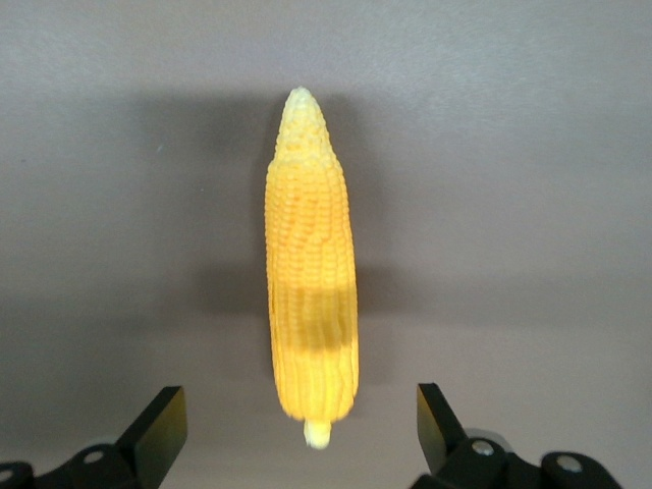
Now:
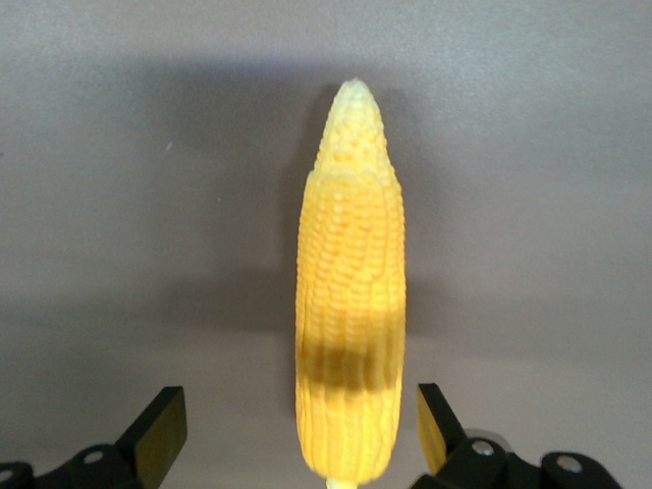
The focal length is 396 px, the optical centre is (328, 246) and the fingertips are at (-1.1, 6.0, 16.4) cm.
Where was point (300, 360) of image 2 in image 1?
[272, 317]
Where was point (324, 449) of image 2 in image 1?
[296, 392]
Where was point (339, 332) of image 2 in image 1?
[299, 287]
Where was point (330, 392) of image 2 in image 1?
[296, 340]
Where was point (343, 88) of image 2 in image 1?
[291, 94]
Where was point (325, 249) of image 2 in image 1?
[283, 219]
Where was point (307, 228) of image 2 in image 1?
[269, 205]
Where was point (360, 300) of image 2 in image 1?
[313, 259]
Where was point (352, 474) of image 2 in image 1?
[320, 411]
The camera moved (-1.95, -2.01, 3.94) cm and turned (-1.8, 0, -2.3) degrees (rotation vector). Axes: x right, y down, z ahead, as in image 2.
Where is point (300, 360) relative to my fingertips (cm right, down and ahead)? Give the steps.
In image 1: (272, 317)
Lens distortion: small
With the camera's turn undone = (272, 317) rotated by (1.8, 0, 2.3) degrees = (270, 302)
Shift in y = 302 - 360 = -58 px
Pixels from centre = 302 - 246 = 56 px
Depth = (focal length * move down - pixels from centre * move ahead) / shift = (396 * (-2.01) - 56 * 3.94) / (-58) = (-795.96 - 220.64) / (-58) = -1016.6 / (-58) = 17.5 cm
Right of the camera = (x - centre x) * depth / focal length = (300 - 328) * 17.5 / 396 = -1.2 cm
Down from the camera = (y - centre y) * depth / focal length = (360 - 246) * 17.5 / 396 = 5.0 cm
Offset = (right, down, depth) - fingertips = (-1.2, 5.0, 17.5) - (-1.1, 6.0, 16.4) = (-0.1, -1.0, 1.1) cm
If I closed now, would that point be between the fingertips? maybe
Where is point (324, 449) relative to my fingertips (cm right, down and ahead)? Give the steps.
In image 1: (296, 392)
Lens distortion: small
With the camera's turn undone = (296, 392) rotated by (1.8, 0, 2.3) degrees = (291, 377)
Shift in y = 377 - 449 = -72 px
Pixels from centre = 377 - 246 = 131 px
Depth = (focal length * move down - pixels from centre * move ahead) / shift = (396 * (-2.01) - 131 * 3.94) / (-72) = (-795.96 - 516.14) / (-72) = -1312.1 / (-72) = 18.2 cm
Right of the camera: about -0.2 cm
Down from the camera: about 9.5 cm
Offset = (right, down, depth) - fingertips = (-0.2, 9.5, 18.2) - (-1.1, 6.0, 16.4) = (0.9, 3.5, 1.8) cm
If I closed now, would that point be between the fingertips? no
